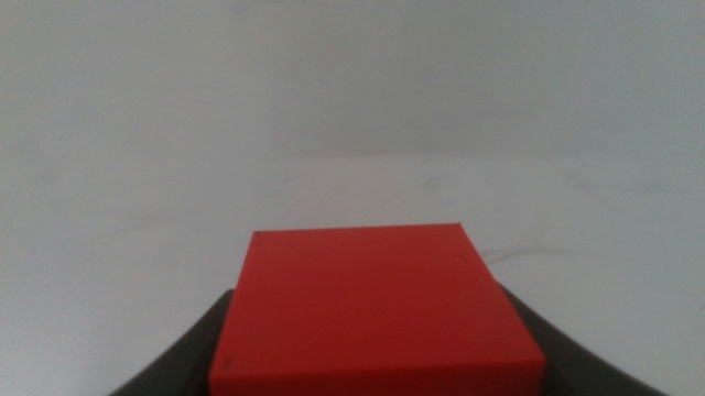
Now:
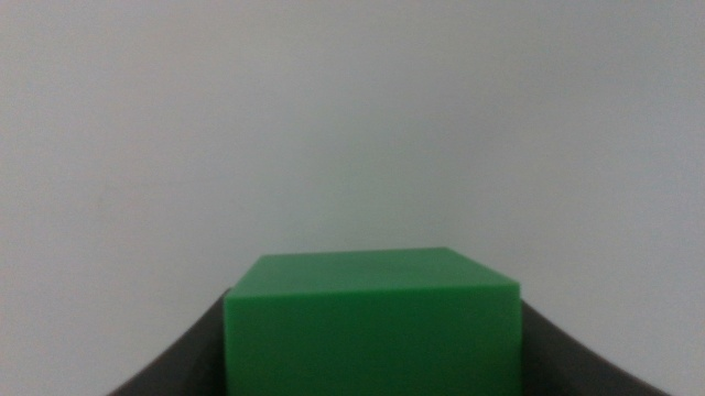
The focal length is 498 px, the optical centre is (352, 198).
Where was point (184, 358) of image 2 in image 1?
on the gripper
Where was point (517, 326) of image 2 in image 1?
on the gripper
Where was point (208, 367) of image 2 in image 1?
on the gripper
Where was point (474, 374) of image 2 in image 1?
moved
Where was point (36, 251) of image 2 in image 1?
out of view
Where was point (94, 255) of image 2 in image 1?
out of view
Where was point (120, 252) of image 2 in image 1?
out of view
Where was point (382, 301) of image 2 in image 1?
moved
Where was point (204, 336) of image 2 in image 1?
on the gripper
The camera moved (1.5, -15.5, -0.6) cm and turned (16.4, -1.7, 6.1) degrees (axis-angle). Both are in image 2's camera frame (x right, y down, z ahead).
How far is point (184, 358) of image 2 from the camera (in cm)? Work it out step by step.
In image 1: it moves with the camera, so can't triangulate
Estimated depth ≈ 8.7 cm
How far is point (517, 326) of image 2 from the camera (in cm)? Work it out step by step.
In image 1: it moves with the camera, so can't triangulate
Estimated depth ≈ 9.4 cm
